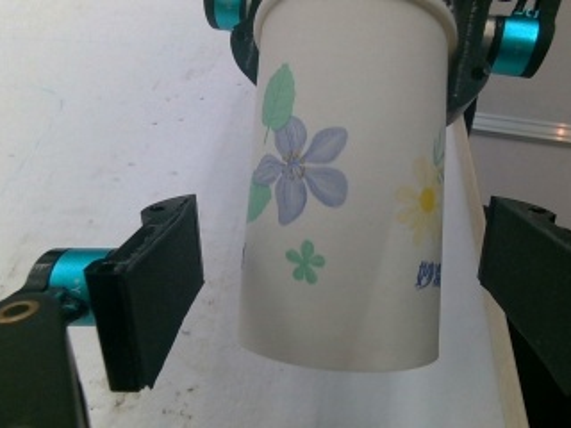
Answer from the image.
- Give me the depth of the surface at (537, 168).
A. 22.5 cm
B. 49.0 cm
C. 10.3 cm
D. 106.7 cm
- D.
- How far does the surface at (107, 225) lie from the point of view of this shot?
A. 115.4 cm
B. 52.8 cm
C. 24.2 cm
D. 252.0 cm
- C.
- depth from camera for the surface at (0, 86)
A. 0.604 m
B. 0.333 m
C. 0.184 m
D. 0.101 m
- B.
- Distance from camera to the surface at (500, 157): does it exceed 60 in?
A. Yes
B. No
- B.
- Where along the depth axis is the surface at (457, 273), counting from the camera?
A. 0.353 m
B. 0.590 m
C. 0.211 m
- C.
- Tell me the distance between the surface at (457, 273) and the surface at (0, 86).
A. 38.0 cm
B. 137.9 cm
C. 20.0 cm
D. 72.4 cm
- A.
